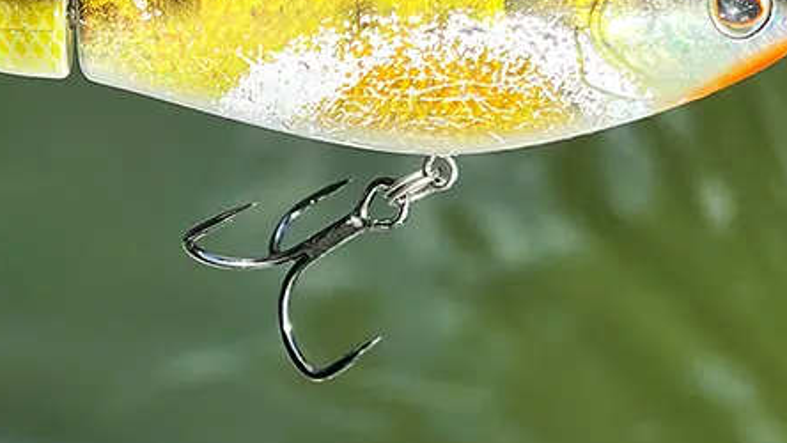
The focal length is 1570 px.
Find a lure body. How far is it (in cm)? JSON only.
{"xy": [300, 38], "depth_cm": 15.0}
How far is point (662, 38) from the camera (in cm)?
14.6
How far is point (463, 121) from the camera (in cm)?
15.3
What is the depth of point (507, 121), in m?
0.153
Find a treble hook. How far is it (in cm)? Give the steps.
Position in the image: (325, 241)
Opposite edges: (227, 270), (451, 162)
Size in pixels = √((451 − 227)² + (270 − 162)²) = 249 px
True size ≈ 2.6 cm
Distance from the camera = focal length × true size ÷ size in pixels = 1570 × 2.6 ÷ 249 = 16.4 cm
